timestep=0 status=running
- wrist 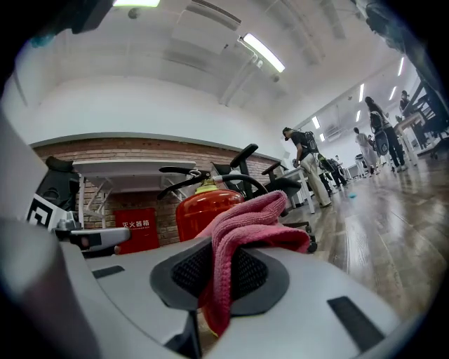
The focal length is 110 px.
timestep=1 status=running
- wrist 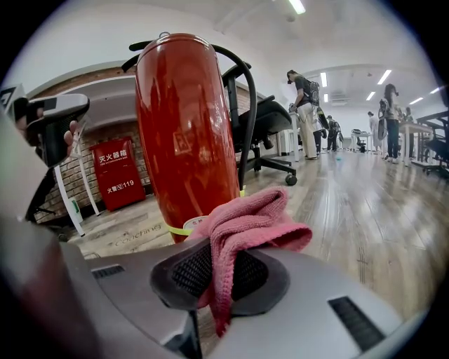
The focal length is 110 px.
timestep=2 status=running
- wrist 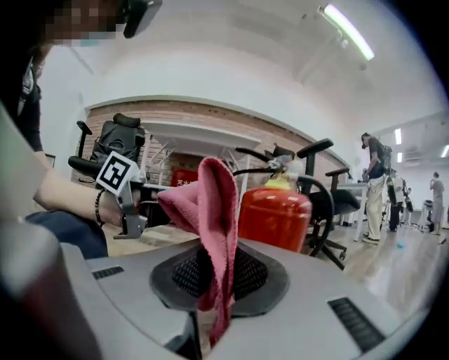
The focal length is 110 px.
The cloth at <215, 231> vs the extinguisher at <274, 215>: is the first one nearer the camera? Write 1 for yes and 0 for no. 1
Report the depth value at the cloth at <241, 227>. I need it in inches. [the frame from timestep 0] 3.5
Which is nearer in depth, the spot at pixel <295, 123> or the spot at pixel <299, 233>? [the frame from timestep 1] spot at pixel <299, 233>
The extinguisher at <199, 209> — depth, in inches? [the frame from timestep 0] 5.5
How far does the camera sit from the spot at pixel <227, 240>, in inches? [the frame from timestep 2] 3.7
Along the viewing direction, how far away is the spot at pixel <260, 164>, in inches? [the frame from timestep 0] 88.4
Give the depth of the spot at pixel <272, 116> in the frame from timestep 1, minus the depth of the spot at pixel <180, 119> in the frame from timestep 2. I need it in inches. -26.2
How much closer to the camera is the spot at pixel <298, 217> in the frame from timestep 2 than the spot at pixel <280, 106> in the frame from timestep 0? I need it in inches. 97.4
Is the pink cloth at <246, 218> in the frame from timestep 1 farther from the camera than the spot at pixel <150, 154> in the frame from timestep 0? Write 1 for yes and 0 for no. 0
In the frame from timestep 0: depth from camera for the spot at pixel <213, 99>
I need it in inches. 82.1
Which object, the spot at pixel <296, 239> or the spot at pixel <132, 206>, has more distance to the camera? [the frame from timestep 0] spot at pixel <132, 206>
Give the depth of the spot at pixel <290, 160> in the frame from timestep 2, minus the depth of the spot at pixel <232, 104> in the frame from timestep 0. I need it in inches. -90.2
